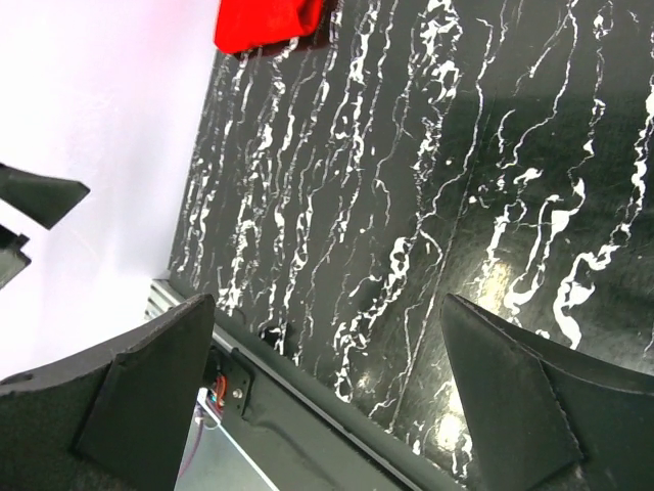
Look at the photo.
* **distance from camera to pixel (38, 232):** 27.5 inches
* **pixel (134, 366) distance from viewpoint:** 3.5 inches
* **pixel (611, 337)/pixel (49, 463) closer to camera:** pixel (49, 463)
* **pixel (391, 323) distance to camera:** 17.1 inches
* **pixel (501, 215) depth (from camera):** 14.4 inches
